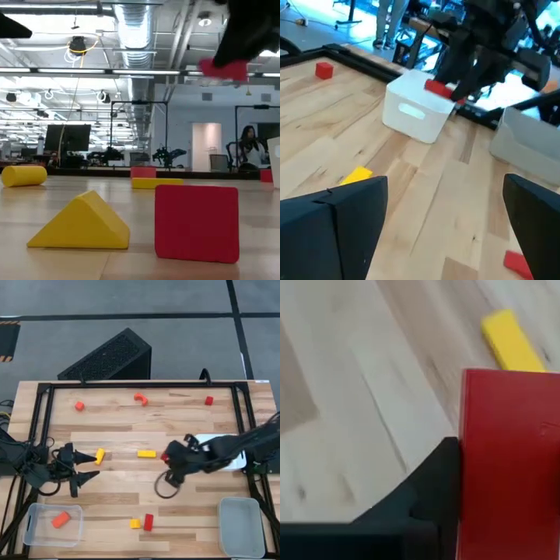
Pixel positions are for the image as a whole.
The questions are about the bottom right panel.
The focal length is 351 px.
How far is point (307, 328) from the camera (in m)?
0.30
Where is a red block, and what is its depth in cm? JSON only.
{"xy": [511, 472], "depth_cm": 9.2}
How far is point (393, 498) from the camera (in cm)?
6.7
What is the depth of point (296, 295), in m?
0.32
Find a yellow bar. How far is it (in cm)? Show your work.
Position in the image: (511, 343)
Endpoints: (495, 356), (528, 337)
Apparent size = √((528 − 495)² + (356 − 337)²) = 38 px
True size ≈ 2.9 cm
Distance = focal length × true size / apparent size = 351 × 2.9 / 38 = 26.8 cm
